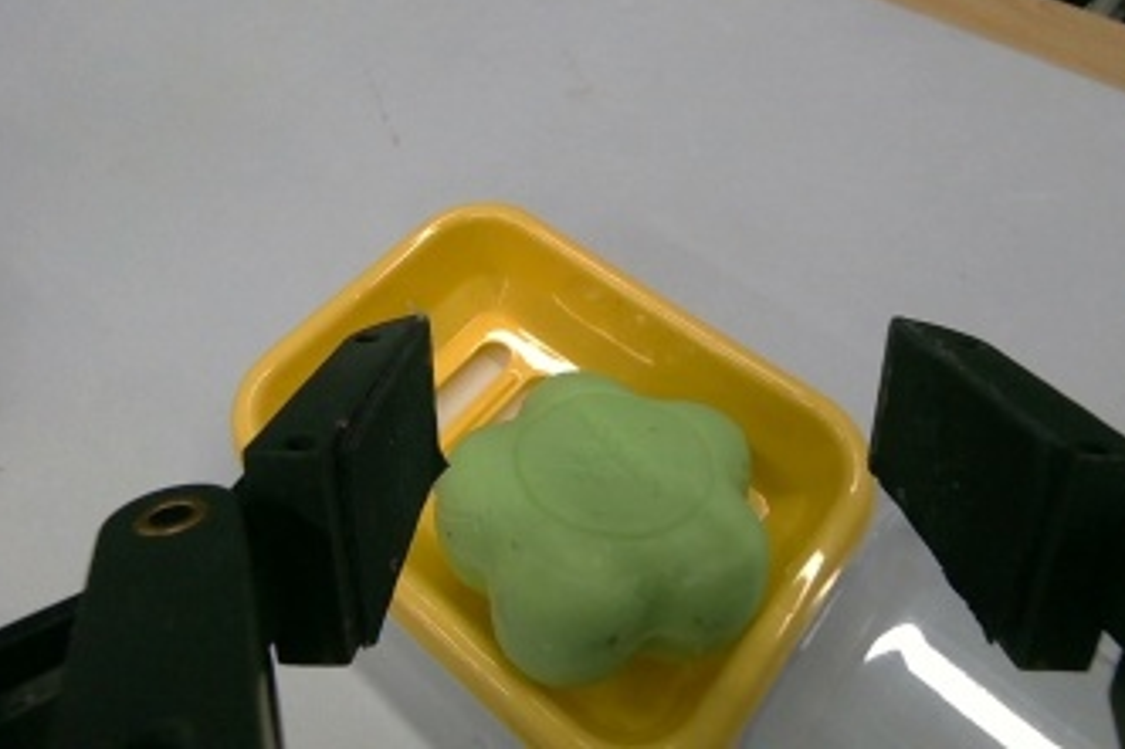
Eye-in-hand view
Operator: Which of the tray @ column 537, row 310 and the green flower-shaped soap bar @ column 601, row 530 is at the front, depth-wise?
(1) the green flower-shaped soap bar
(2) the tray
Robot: (1) the green flower-shaped soap bar
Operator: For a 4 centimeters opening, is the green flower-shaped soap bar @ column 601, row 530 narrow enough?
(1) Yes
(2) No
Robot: (2) No
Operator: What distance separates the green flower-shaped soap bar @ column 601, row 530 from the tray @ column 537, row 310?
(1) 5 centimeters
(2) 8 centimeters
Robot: (2) 8 centimeters
